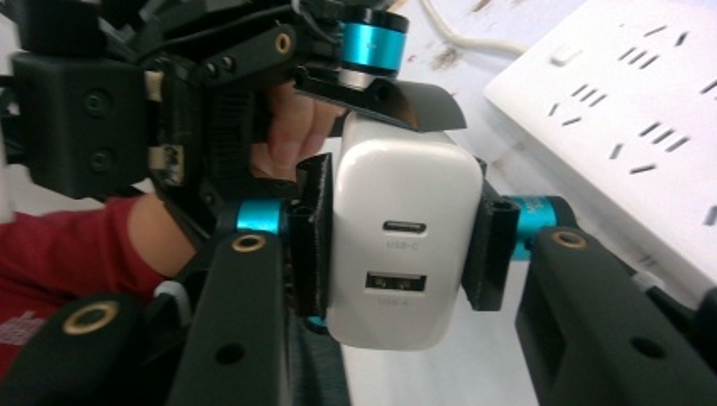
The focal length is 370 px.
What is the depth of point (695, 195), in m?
0.125
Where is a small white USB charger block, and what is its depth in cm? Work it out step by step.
Position in the image: (410, 176)
Edges: (334, 226), (467, 249)
Apparent span = √((467 - 334)² + (249 - 226)²) = 135 px
True span ≈ 3.4 cm
Depth = focal length × true span / apparent span = 370 × 3.4 / 135 = 9.3 cm
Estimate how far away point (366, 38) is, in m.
0.101
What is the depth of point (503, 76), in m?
0.215
